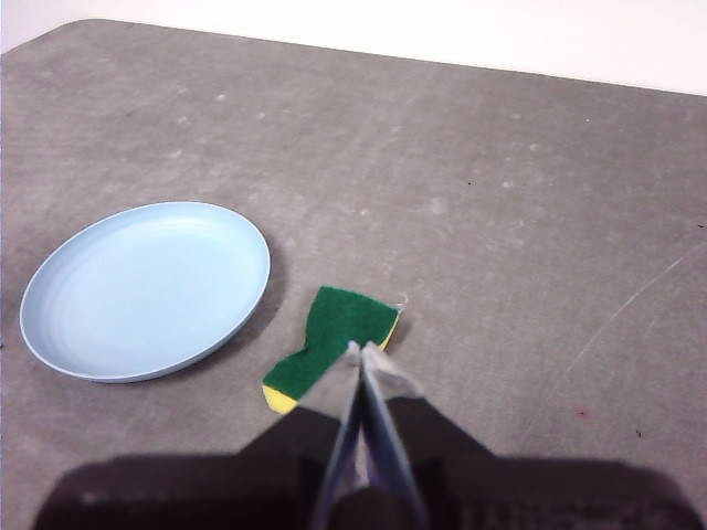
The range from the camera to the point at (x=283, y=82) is 71.6 cm.
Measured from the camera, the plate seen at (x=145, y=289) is 43.6 cm away.
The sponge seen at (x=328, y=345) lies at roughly 36.0 cm from the camera.
